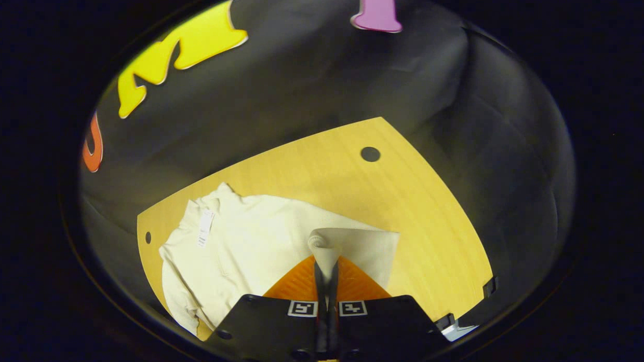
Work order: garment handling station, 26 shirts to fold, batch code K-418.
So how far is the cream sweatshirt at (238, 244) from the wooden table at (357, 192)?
Around 12.2 inches.
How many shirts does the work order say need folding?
The work order calls for 26 shirts to be folded.
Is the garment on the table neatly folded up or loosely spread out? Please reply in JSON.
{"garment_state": "loosely spread out"}
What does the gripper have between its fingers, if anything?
The gripper is pinching a bit of the cream-coloured fabric.
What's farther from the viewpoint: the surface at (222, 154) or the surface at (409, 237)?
The surface at (222, 154).
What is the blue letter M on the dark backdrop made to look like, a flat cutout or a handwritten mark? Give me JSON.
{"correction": "The M-shaped letter is yellow, not blue", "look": "flat cutout"}
